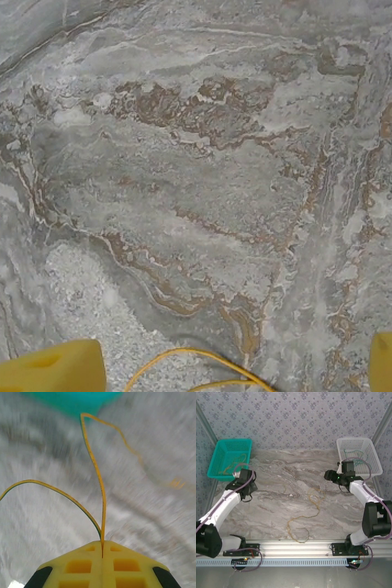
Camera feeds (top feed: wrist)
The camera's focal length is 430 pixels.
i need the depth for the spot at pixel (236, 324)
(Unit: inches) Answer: 8.8 in.
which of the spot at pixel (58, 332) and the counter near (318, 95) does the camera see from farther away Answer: The farther one is the spot at pixel (58, 332).
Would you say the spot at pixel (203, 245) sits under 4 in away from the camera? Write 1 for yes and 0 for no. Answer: 0
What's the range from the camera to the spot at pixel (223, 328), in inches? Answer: Its depth is about 8.9 in.
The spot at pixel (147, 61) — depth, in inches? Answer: 11.5 in from the camera.
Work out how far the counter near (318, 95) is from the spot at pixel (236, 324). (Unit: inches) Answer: Roughly 5.1 in in a straight line.
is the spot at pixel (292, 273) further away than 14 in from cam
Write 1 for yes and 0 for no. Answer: 0
